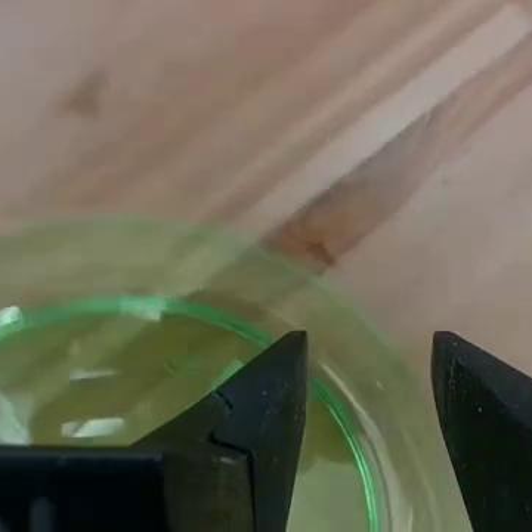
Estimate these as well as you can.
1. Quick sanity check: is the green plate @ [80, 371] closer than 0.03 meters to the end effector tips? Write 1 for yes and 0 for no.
0
